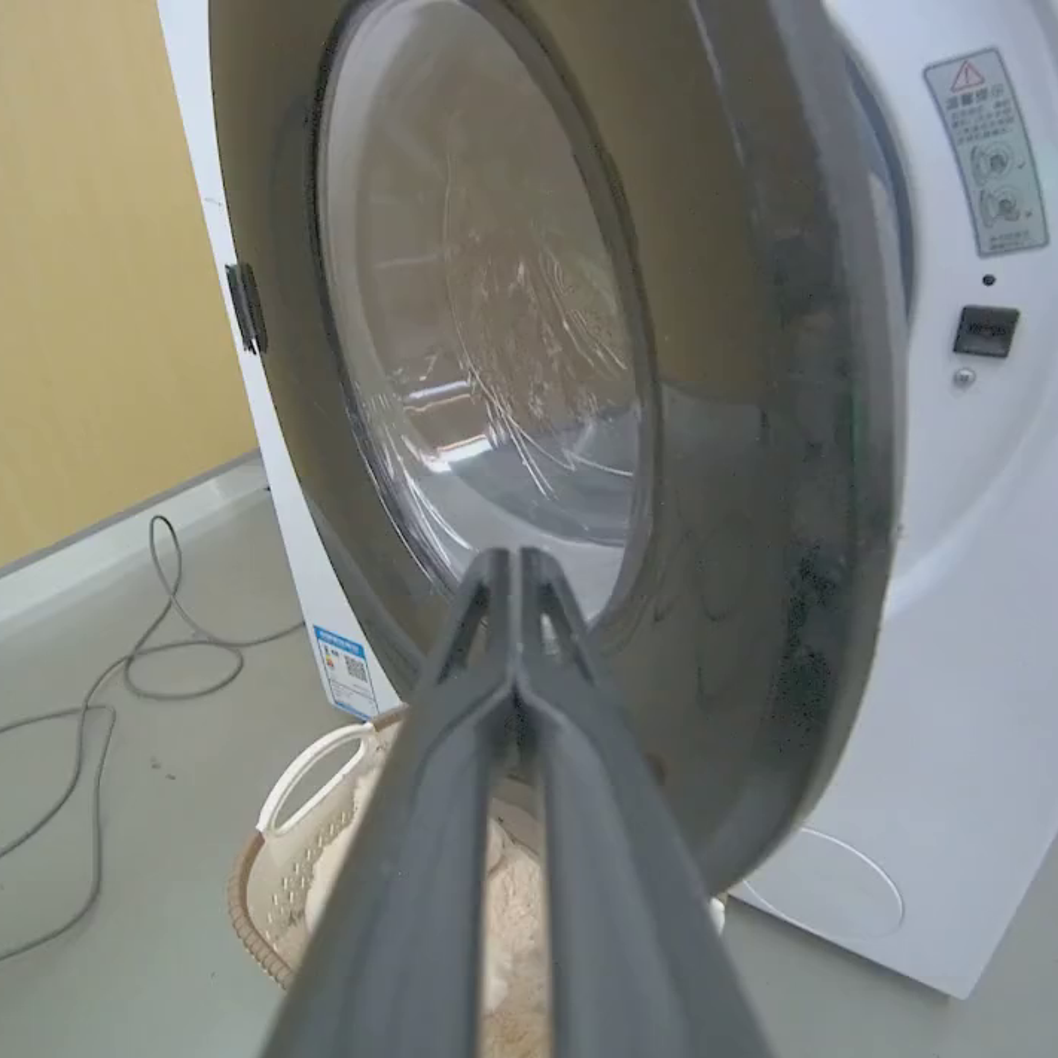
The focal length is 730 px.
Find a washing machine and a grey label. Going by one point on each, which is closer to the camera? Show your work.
Washing machine: pixel (759, 299), depth: about 13.3 cm
Grey label: pixel (970, 87), depth: about 28.7 cm
Depths: 13.3 < 28.7
Closer: washing machine
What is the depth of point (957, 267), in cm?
32.0
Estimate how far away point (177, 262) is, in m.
1.104
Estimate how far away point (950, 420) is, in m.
0.350
